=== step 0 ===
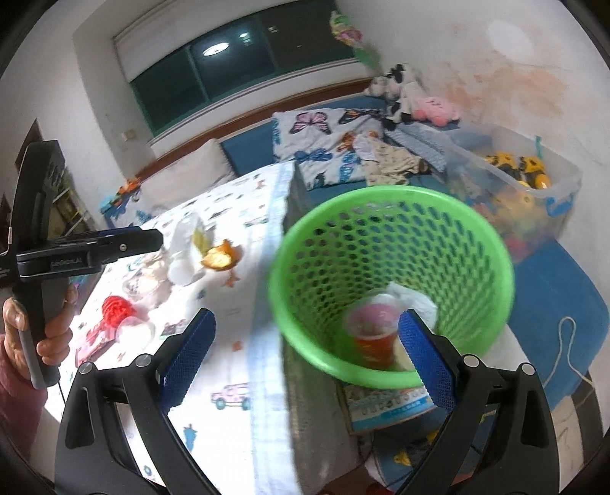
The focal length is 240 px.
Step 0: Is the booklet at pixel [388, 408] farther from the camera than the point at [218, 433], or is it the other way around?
The booklet at pixel [388, 408].

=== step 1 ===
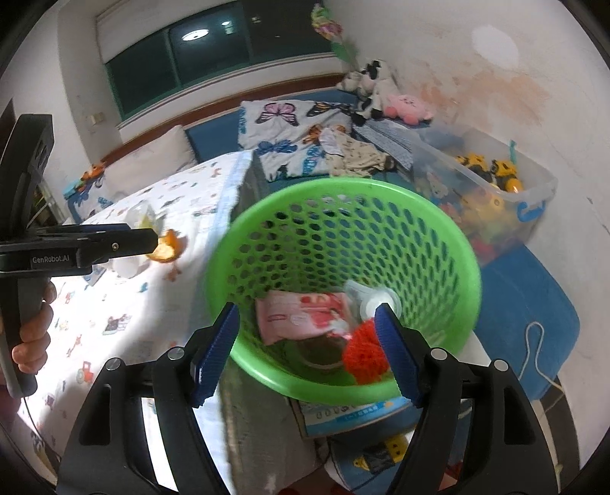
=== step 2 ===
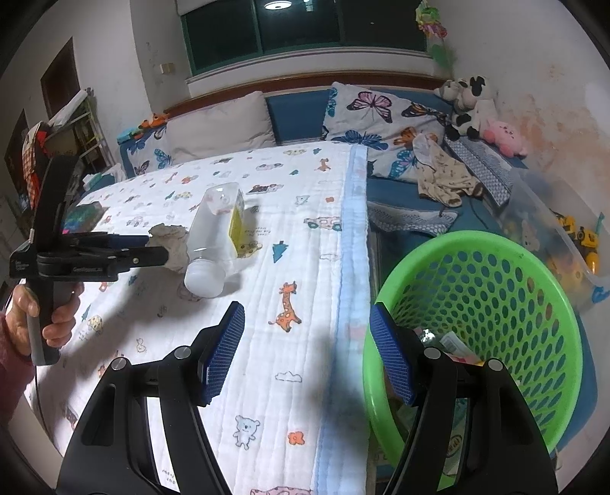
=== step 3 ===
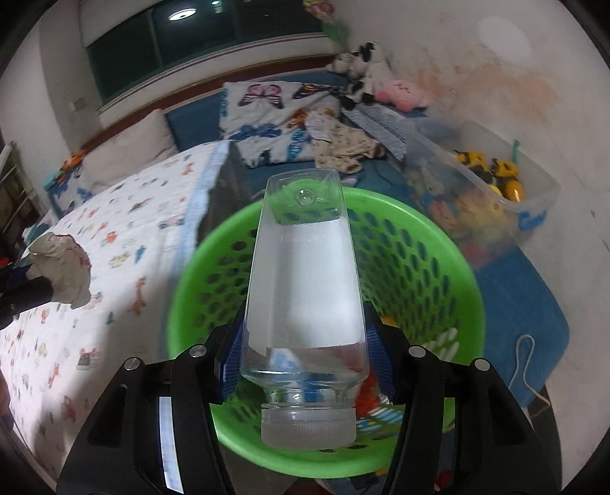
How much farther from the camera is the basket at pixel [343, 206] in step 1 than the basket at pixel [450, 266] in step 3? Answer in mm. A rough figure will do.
130 millimetres.

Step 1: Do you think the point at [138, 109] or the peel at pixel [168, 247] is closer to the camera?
The peel at pixel [168, 247].

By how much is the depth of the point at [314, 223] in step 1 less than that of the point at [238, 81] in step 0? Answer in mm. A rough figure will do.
1310 millimetres.

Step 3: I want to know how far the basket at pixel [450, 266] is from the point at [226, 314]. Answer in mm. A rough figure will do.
234 millimetres.

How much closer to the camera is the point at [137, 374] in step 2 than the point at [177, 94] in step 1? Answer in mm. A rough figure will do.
1393 millimetres.

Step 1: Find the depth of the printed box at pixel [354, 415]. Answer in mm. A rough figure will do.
295 millimetres.

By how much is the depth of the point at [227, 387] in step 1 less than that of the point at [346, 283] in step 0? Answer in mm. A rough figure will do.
249 millimetres.

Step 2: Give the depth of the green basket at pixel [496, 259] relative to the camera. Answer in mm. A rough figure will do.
215 millimetres.

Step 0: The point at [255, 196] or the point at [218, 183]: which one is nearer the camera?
The point at [255, 196].

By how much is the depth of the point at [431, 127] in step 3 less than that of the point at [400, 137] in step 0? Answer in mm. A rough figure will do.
422 millimetres.

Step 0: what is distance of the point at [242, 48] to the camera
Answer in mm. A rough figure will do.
1460 millimetres.

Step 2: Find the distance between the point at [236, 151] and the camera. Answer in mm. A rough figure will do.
1056 millimetres.

